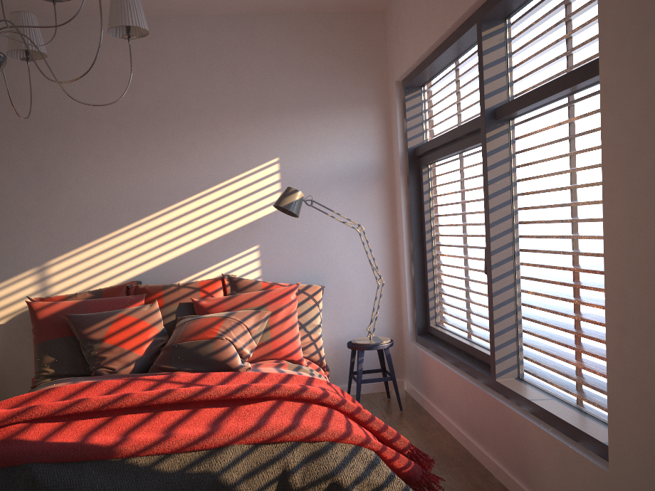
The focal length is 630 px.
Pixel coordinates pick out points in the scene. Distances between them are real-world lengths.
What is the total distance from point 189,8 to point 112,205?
1493 mm

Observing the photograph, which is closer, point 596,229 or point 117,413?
point 596,229

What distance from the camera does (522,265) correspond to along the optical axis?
10.3 feet

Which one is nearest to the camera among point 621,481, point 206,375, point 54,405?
point 621,481

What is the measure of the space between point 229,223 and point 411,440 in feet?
6.81

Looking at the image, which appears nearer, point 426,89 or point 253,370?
point 253,370

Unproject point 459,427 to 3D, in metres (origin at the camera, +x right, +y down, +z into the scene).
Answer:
(0.79, 1.08, 3.70)

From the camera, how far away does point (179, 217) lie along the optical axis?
4.69 meters

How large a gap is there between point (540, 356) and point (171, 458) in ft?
5.76

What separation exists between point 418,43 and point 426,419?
2.43 meters

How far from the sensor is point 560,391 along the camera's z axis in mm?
2814

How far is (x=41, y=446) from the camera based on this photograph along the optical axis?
8.20 ft

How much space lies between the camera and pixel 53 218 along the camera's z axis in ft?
15.0

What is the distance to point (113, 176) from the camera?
4.63 m

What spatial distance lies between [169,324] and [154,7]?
7.21 feet

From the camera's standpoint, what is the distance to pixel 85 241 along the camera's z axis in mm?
4606

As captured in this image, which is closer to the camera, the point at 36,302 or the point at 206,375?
the point at 206,375

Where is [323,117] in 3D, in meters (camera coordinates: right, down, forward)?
(-0.03, -0.96, 4.82)

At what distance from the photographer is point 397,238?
4.92 m

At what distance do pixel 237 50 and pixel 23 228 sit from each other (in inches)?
79.3

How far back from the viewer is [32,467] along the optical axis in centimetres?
243

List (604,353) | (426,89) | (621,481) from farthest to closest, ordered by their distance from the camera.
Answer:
(426,89) → (604,353) → (621,481)

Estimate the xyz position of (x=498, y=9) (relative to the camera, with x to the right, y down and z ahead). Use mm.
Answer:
(806, -1112, 3060)
